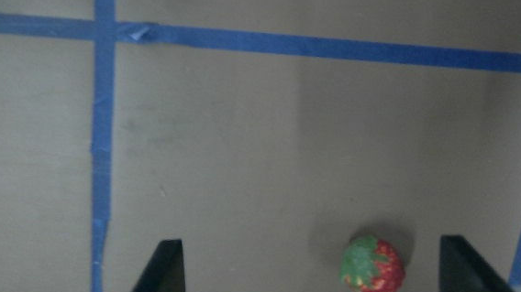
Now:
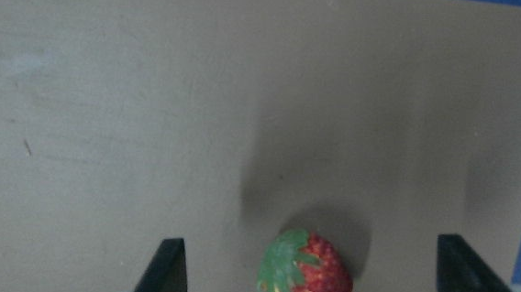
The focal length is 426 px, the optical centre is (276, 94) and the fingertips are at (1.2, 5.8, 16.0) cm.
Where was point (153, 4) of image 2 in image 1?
[261, 84]
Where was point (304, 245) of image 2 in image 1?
[375, 248]
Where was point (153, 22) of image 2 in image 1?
[261, 97]
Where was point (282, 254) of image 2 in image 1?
[361, 255]
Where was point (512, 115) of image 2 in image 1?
[514, 146]
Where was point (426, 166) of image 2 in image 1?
[453, 184]
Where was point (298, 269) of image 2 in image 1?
[374, 265]
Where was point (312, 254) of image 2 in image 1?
[381, 253]
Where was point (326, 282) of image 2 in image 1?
[393, 272]
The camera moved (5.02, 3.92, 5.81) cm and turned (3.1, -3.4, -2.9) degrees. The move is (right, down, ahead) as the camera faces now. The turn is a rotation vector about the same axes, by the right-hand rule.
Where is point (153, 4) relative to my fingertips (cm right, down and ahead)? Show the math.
Same point in image 1: (261, 84)
Lens distortion: small
Without the rotation = (261, 84) rotated by (-3.1, 3.4, 2.9) degrees = (286, 107)
Disparity in x = 286 − 153 = 133 px
Pixels from centre = 286 − 276 = 10 px
Depth = (focal length × move right − pixels from centre × move ahead) ÷ disparity = (426 × 5.02 − 10 × 5.81) ÷ 133 = (2138.52 − 58.1) ÷ 133 = 2080.42 ÷ 133 = 15.6 cm
Right of the camera = (x − centre x) × depth ÷ focal length = (153 − 276) × 15.6 ÷ 426 = -4.5 cm
Down from the camera = (y − centre y) × depth ÷ focal length = (4 − 94) × 15.6 ÷ 426 = -3.3 cm
Offset = (right, down, depth) − fingertips = (-4.5, -3.3, 15.6) − (1.2, 5.8, 16.0) = (-5.7, -9.1, -0.4) cm
Is that point where the fingertips would close? no
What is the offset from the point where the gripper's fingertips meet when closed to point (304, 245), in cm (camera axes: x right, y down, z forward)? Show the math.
Same point in image 1: (375, 248)
Lens distortion: small
Without the rotation = (375, 248) rotated by (-3.1, 3.4, 2.9) degrees = (396, 283)
Disparity in x = 396 − 304 = 92 px
Pixels from centre = 396 − 276 = 120 px
Depth = (focal length × move right − pixels from centre × move ahead) ÷ disparity = (426 × 5.02 − 120 × 5.81) ÷ 92 = (2138.52 − 697.2) ÷ 92 = 1441.32 ÷ 92 = 15.7 cm
Right of the camera = (x − centre x) × depth ÷ focal length = (304 − 276) × 15.7 ÷ 426 = 1.0 cm
Down from the camera = (y − centre y) × depth ÷ focal length = (245 − 94) × 15.7 ÷ 426 = 5.6 cm
Offset = (right, down, depth) − fingertips = (1.0, 5.6, 15.7) − (1.2, 5.8, 16.0) = (-0.2, -0.2, -0.3) cm
Is that point where the fingertips would close? yes
